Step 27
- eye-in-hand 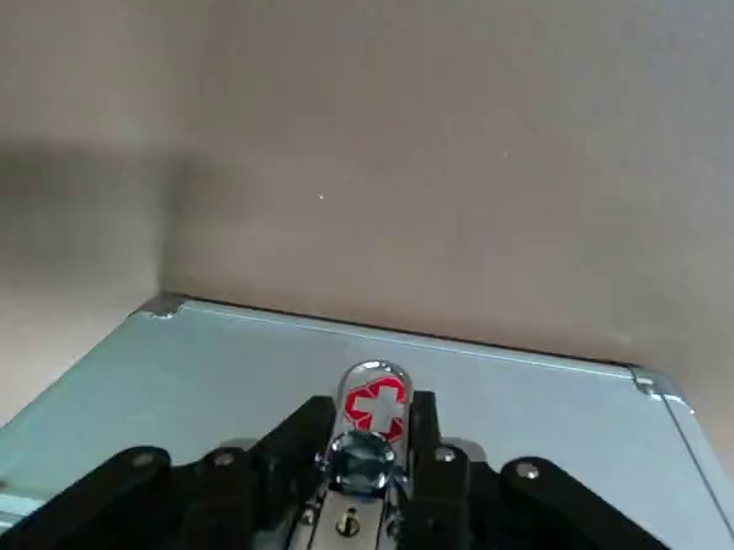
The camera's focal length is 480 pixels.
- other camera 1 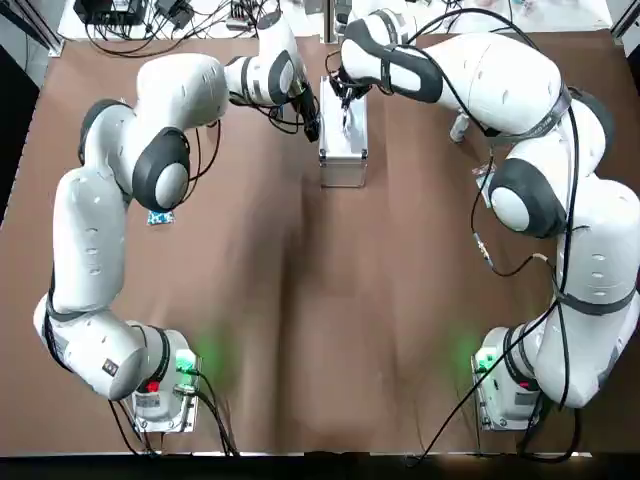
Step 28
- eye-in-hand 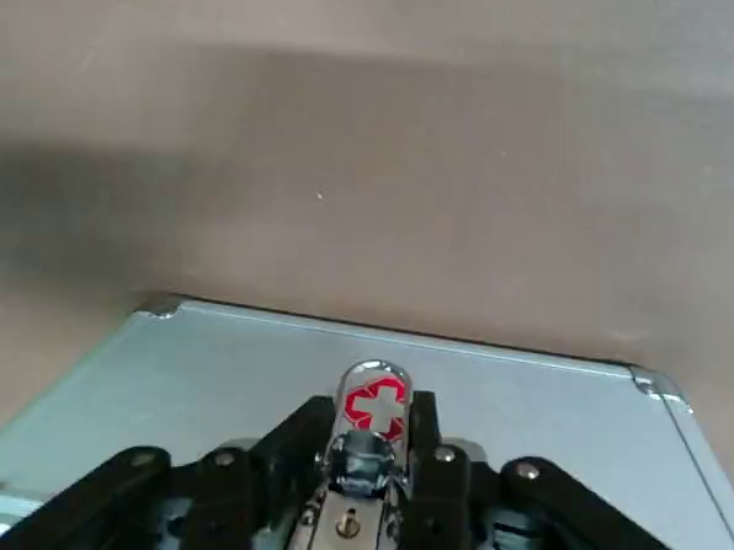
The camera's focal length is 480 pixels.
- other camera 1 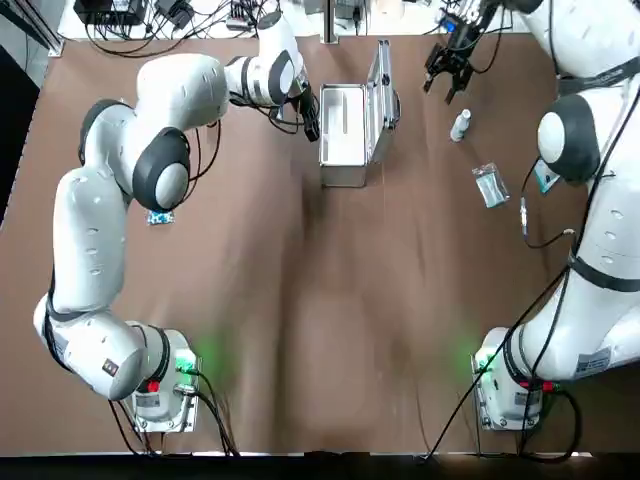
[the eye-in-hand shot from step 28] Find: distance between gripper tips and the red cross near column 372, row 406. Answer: 15 millimetres.
